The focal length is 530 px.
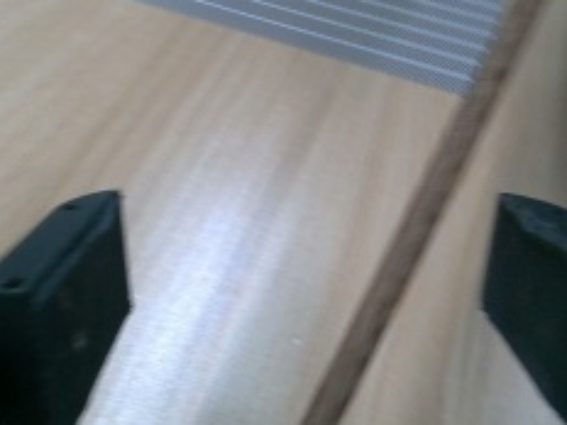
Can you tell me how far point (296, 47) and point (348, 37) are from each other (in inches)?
1.02

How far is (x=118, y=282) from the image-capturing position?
97mm

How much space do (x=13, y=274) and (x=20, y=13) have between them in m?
0.21

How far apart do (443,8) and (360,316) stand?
17.8cm

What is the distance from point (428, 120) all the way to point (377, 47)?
48 mm

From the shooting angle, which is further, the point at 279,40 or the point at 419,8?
the point at 419,8

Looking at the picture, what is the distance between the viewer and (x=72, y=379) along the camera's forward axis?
3.16 inches

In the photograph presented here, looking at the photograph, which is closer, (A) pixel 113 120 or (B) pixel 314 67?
(A) pixel 113 120

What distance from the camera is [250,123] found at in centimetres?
20.9

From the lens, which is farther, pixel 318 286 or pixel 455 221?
pixel 455 221

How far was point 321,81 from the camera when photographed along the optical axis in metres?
0.23

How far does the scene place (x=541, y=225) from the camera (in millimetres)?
88

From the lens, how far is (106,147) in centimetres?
19.6

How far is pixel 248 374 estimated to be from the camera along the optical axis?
150mm

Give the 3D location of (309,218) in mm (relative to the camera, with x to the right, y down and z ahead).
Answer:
(9, 2, 184)

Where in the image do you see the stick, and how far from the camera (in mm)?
(404,262), 177 mm

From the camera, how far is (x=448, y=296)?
17.1 centimetres

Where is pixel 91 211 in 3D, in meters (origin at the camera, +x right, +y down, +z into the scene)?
(-0.033, 0.000, 0.091)
